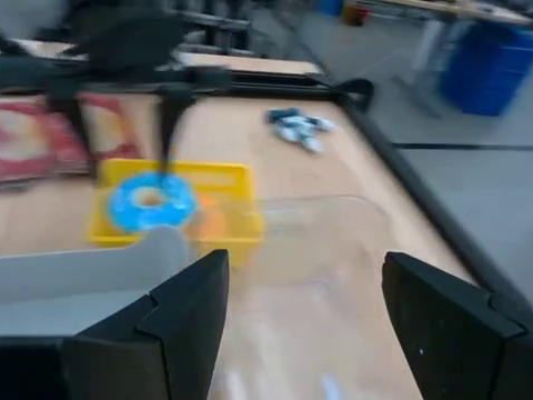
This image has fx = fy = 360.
What advance is still needed to bring the fingertips level with the basket at [219, 181]? Roughly is fine.
Around 284 mm
Should you shift left or right to be lined up with the basket at [219, 181]?
Left
